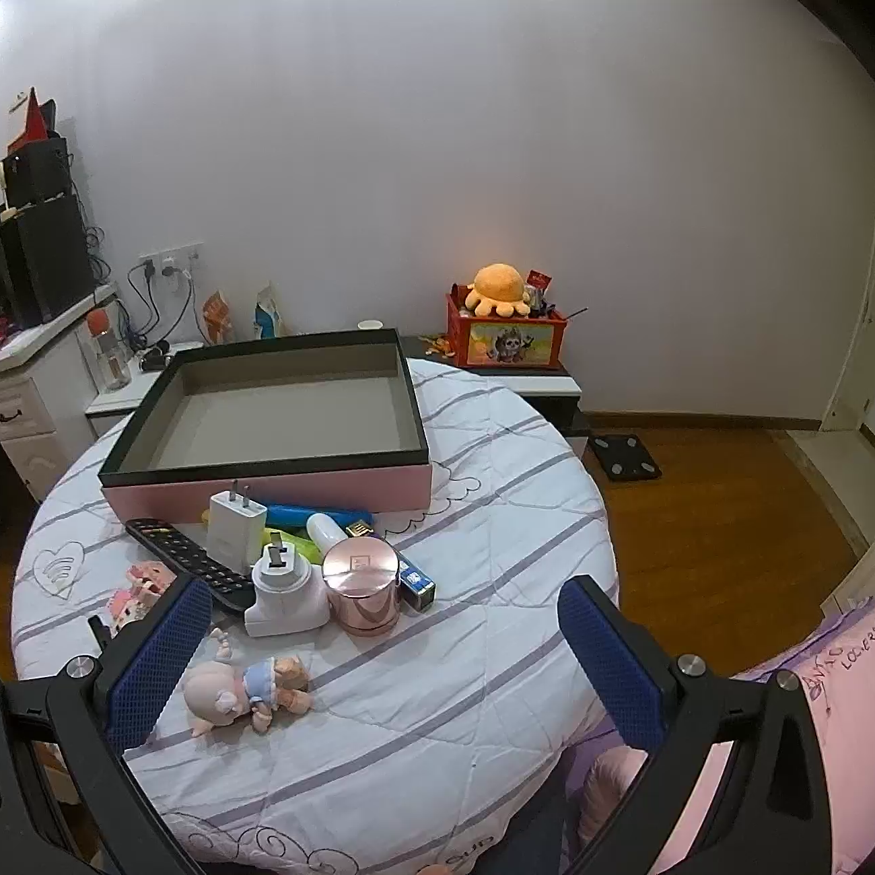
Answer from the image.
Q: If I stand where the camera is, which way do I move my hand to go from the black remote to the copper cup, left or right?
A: right
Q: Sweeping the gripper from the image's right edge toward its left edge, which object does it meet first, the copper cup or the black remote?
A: the copper cup
